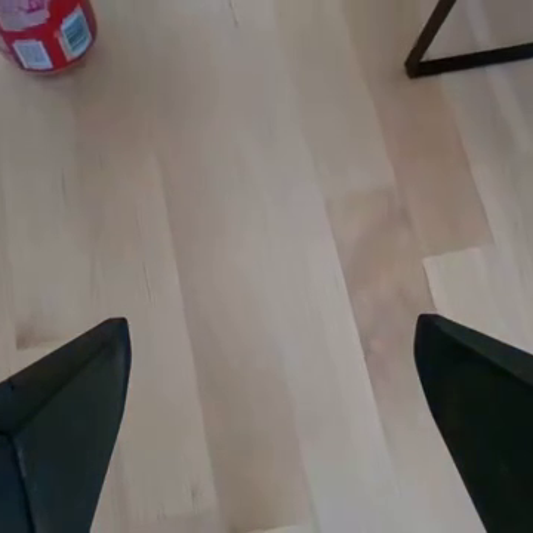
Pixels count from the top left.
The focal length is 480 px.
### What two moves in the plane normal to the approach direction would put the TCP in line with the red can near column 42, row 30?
11.5 centimeters left; 8.5 centimeters up

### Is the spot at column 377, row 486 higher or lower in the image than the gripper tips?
lower

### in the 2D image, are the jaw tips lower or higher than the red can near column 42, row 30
lower

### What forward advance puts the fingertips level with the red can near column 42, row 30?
20.4 centimeters

